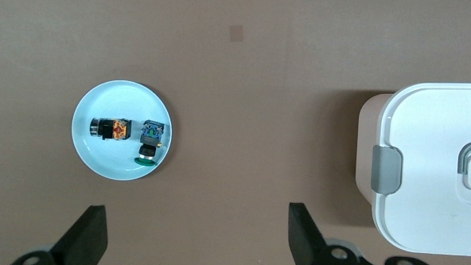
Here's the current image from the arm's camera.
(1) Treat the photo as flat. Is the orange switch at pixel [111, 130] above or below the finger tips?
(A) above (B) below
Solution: (A) above
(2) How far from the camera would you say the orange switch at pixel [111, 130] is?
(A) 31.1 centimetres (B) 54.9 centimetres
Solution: (B) 54.9 centimetres
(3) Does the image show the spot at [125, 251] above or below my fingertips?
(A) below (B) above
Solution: (A) below
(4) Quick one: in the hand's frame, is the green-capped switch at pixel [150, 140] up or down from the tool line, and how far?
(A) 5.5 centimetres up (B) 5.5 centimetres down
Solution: (B) 5.5 centimetres down
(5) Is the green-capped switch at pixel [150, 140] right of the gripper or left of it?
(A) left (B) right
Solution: (A) left
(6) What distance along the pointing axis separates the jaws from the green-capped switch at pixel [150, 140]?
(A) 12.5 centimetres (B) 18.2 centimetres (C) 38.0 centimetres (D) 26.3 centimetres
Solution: (C) 38.0 centimetres
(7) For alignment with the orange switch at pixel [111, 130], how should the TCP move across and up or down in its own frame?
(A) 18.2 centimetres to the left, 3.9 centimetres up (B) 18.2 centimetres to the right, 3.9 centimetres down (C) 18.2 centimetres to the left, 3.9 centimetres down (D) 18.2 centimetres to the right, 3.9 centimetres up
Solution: (C) 18.2 centimetres to the left, 3.9 centimetres down
